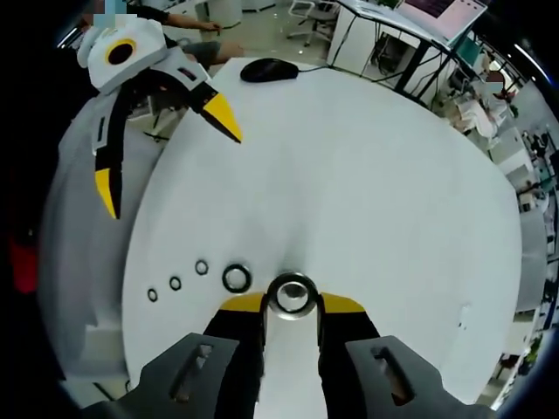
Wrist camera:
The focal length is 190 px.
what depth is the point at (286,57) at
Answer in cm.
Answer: 147.0 cm
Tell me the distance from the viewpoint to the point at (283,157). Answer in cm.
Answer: 23.6 cm
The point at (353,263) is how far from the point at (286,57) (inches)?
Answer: 84.9 in
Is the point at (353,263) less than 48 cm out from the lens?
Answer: yes
